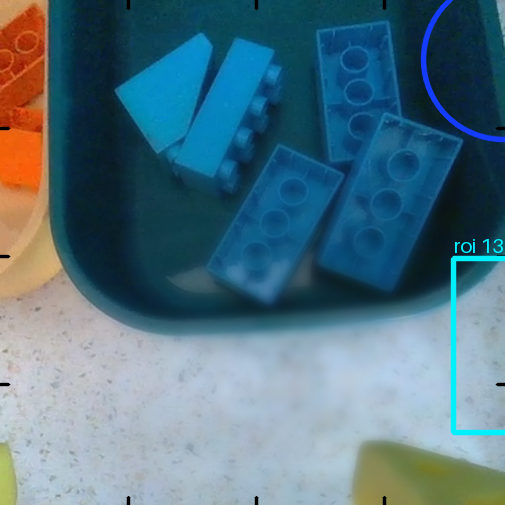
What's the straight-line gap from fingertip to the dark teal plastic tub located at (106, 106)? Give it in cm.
It's 19.7 centimeters.
